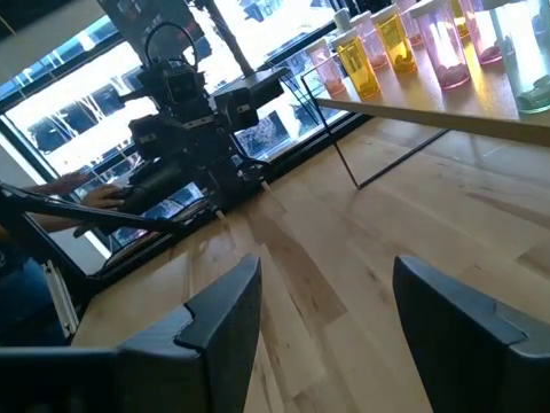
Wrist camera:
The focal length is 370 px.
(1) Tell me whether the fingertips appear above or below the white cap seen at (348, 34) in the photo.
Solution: below
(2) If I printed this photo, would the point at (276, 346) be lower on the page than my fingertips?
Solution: yes
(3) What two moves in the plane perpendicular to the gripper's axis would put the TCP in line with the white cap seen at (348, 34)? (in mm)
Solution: right 34 mm and up 84 mm
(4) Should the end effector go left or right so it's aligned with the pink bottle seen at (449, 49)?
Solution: right
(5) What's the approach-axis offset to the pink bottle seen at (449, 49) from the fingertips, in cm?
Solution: approx. 18.4 cm
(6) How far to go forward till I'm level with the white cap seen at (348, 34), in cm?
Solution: approx. 27.3 cm
